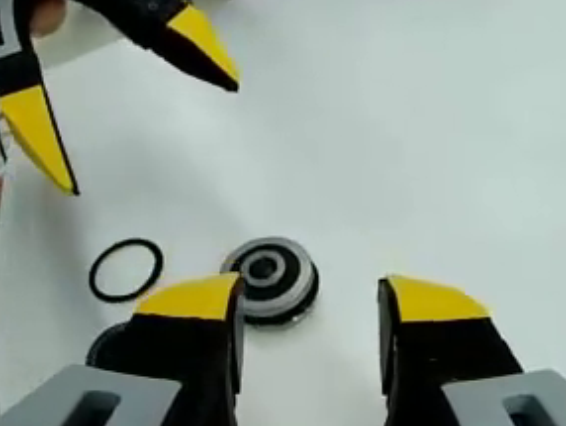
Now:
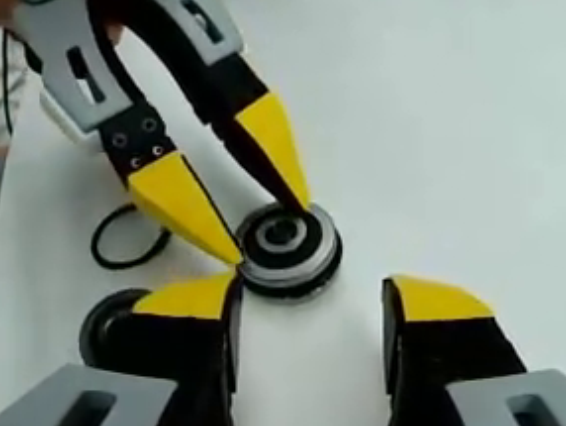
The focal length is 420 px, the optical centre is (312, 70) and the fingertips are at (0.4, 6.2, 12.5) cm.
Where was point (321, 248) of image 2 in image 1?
[299, 281]
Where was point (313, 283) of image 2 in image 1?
[294, 311]
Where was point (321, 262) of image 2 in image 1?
[300, 293]
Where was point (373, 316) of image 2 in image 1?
[352, 340]
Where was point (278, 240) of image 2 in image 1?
[260, 275]
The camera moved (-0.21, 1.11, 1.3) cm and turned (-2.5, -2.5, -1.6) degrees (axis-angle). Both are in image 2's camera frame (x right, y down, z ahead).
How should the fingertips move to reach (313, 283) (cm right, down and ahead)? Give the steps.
Same point in image 1: (294, 311)
Lens distortion: too large to triangulate
Estimated depth ≈ 13.6 cm
Right of the camera ≈ 0.1 cm
Down from the camera ≈ 7.6 cm
From the fingertips = (right, down, depth) - fingertips = (0.1, 7.6, 13.6) - (0.4, 6.2, 12.5) = (-0.3, 1.4, 1.1) cm
If I closed now, would that point be between the fingertips? maybe
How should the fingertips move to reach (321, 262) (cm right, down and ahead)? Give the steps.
Same point in image 1: (300, 293)
Lens distortion: too large to triangulate
Estimated depth ≈ 13.8 cm
Right of the camera ≈ 0.3 cm
Down from the camera ≈ 6.8 cm
From the fingertips = (right, down, depth) - fingertips = (0.3, 6.8, 13.8) - (0.4, 6.2, 12.5) = (-0.1, 0.6, 1.3) cm
If I closed now, would that point be between the fingertips? maybe
